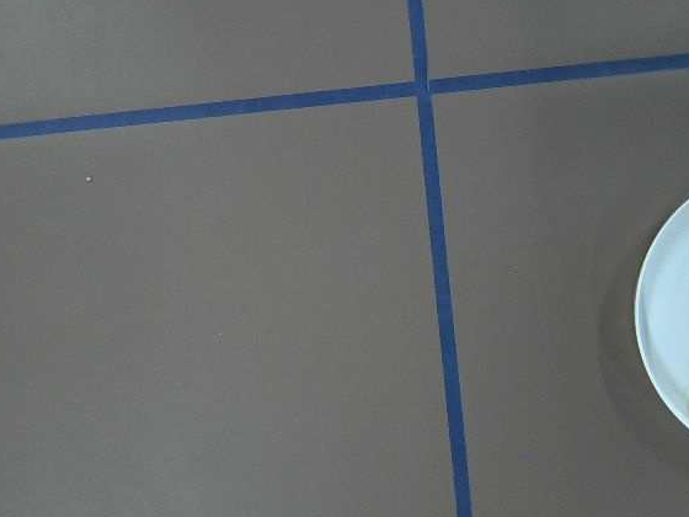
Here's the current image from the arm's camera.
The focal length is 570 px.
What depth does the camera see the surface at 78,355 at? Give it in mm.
Depth: 390 mm.
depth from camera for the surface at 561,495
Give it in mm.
378 mm from the camera.
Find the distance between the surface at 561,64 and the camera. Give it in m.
It's about 0.378 m away.
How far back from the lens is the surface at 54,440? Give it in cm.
Depth: 39.1 cm.
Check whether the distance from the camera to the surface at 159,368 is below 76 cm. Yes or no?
Yes
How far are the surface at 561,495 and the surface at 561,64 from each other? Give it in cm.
Straight line: 28.4 cm.
